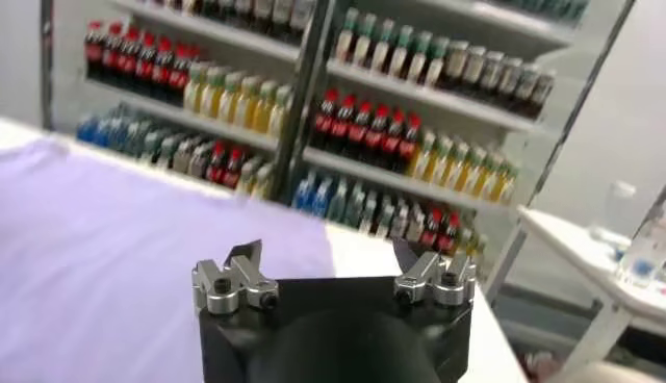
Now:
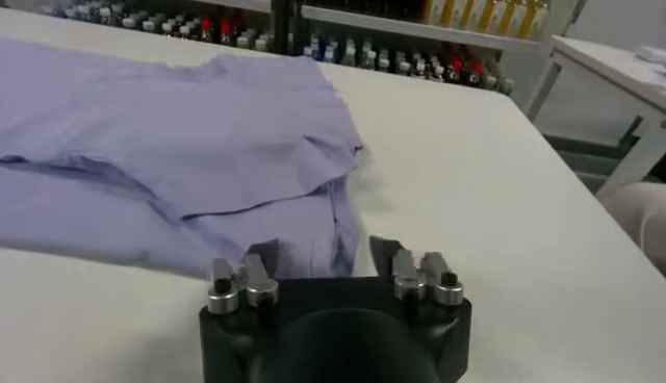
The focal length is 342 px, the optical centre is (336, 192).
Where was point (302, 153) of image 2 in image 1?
hidden
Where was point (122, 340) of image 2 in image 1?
out of view
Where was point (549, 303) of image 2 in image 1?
out of view
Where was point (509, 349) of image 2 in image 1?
out of view
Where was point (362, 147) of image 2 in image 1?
hidden
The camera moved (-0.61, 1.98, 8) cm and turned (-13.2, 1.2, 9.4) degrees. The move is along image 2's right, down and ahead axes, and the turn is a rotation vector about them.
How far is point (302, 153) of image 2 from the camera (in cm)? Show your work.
Same point in image 1: hidden, so can't triangulate
Depth ≈ 31.4 cm
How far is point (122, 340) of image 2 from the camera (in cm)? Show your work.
Same point in image 1: out of view, so can't triangulate
Depth ≈ 17.9 cm
